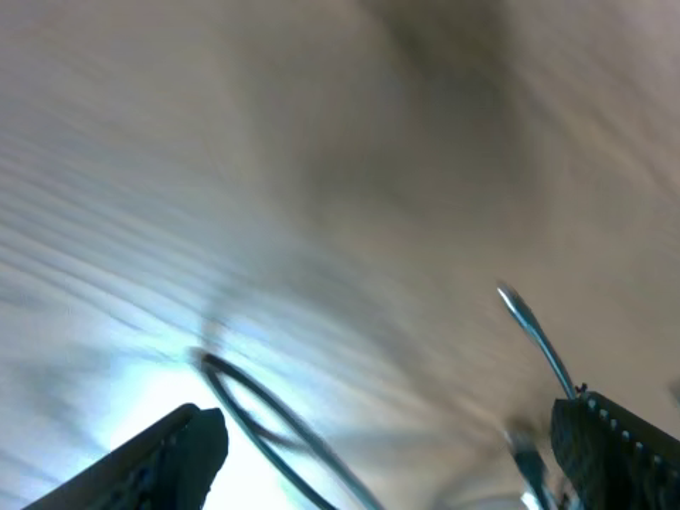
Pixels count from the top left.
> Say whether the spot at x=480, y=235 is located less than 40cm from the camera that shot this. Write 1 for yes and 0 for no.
1
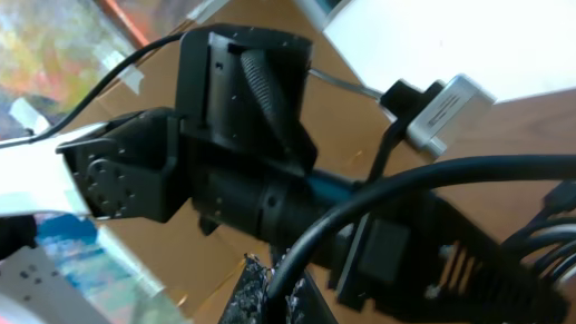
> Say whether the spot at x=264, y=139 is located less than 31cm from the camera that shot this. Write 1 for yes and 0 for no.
1
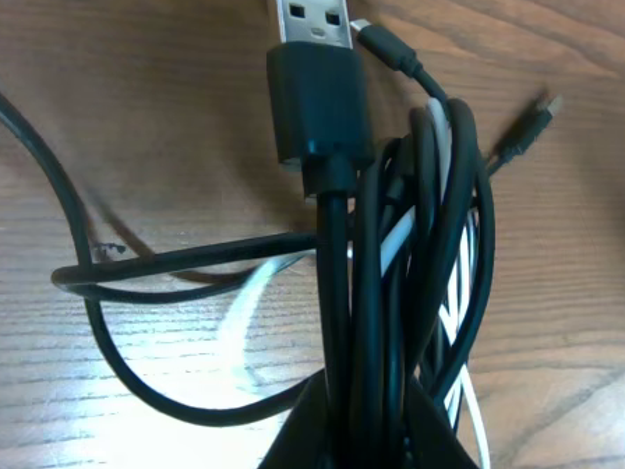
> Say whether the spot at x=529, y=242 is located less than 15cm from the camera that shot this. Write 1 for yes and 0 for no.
0
